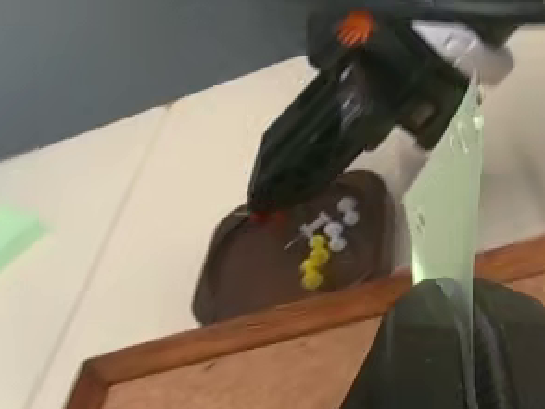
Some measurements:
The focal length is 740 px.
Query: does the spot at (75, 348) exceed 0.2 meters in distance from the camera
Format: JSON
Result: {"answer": true}
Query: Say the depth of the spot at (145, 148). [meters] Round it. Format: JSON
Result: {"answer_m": 0.52}
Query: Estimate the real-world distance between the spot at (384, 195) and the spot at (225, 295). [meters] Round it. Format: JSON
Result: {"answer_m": 0.08}
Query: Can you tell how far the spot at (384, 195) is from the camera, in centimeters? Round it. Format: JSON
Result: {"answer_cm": 33}
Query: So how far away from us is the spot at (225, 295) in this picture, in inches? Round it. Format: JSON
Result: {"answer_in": 13}
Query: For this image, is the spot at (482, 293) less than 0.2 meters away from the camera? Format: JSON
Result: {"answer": true}
